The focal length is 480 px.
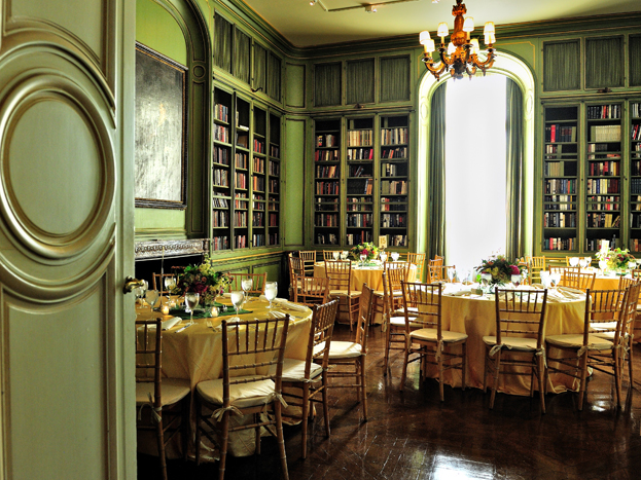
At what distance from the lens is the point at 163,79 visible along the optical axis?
5.81 meters

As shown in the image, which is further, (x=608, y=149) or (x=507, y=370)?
(x=608, y=149)

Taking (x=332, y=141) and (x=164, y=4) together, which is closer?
(x=164, y=4)

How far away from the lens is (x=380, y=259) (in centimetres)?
834

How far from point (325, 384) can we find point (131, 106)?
102 inches

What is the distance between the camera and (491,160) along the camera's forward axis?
9365 millimetres

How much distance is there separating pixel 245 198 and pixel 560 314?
16.3 ft

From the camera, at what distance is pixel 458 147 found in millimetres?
9577

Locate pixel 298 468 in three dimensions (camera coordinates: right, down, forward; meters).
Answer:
(-0.13, 1.42, 3.01)

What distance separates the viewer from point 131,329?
142 cm

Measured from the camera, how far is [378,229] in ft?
30.2

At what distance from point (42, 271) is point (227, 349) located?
5.92ft

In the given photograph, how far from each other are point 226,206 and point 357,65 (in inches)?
158

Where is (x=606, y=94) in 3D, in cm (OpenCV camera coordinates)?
(476, -243, 819)

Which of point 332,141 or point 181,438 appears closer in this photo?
point 181,438

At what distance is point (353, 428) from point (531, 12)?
24.3 ft

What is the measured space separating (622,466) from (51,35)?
3.75m

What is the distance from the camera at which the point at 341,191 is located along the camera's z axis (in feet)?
30.6

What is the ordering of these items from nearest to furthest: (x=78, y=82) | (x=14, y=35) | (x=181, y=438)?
1. (x=14, y=35)
2. (x=78, y=82)
3. (x=181, y=438)

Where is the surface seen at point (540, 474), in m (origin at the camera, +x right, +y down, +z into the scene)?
(1.34, 1.43, 2.99)

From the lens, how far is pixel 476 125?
945 cm

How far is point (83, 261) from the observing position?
123cm

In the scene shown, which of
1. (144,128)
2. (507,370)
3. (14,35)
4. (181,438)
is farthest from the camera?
(144,128)
